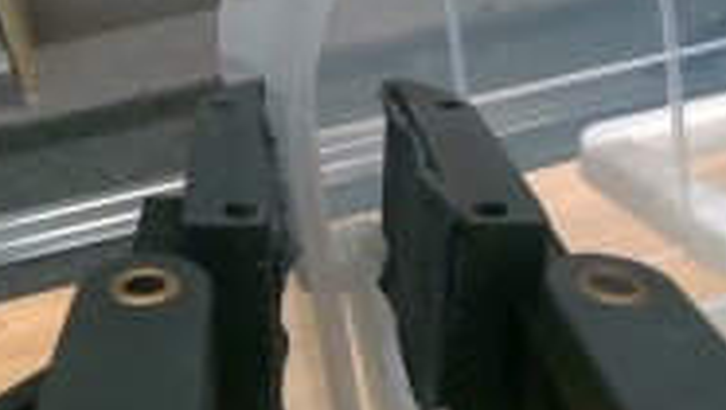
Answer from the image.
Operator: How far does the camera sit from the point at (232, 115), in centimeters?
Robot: Estimated at 10.2 centimeters.
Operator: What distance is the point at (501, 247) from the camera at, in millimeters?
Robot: Roughly 80 millimeters.
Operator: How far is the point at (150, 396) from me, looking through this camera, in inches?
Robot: Maybe 2.4 inches.
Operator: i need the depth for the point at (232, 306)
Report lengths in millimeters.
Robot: It's 81 millimeters away.
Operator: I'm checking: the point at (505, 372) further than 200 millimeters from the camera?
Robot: no
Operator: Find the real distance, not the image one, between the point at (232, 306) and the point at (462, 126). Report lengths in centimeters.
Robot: 3.4 centimeters or so.
